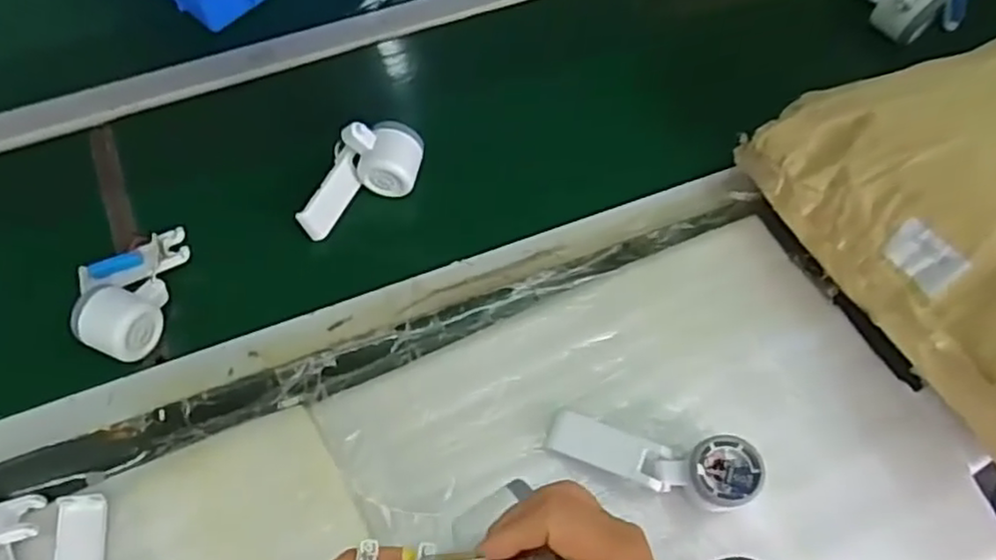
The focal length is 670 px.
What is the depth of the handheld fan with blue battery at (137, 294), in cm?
62.1
